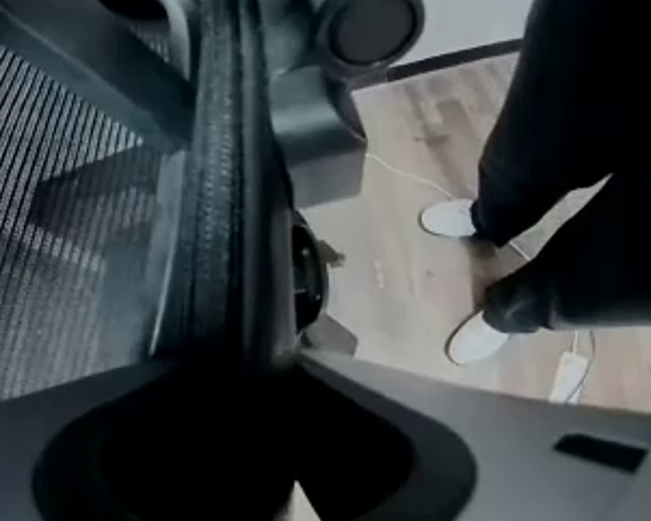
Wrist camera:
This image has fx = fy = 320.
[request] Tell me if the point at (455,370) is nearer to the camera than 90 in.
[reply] yes
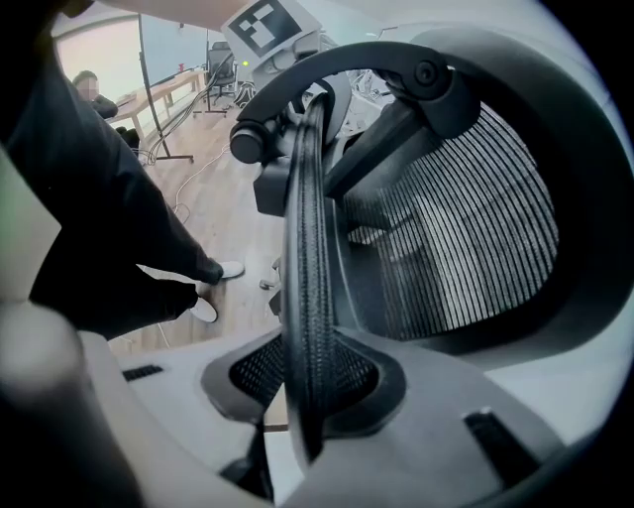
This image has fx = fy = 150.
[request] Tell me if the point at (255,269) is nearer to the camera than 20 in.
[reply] no
